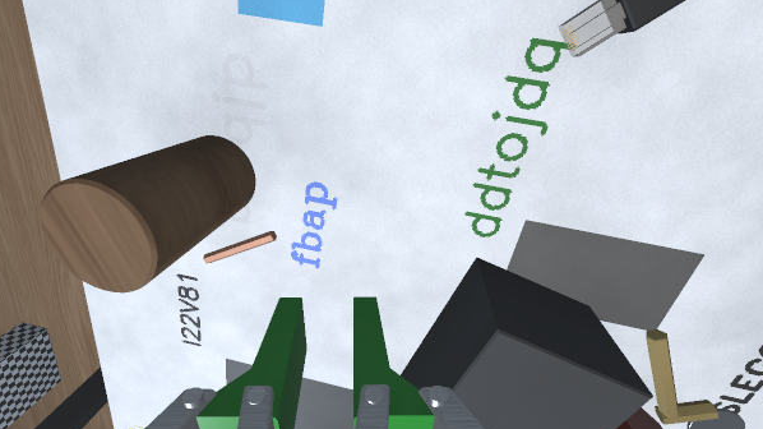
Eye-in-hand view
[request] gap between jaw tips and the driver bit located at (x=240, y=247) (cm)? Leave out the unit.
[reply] 7.6
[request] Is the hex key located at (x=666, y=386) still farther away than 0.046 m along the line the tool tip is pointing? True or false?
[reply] False
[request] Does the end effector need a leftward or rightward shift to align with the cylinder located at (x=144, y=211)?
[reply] left
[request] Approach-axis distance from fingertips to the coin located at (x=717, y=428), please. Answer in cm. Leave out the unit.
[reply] 1.7
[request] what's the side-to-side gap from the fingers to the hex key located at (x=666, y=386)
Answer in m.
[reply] 0.156 right
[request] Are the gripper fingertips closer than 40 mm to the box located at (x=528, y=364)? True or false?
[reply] False
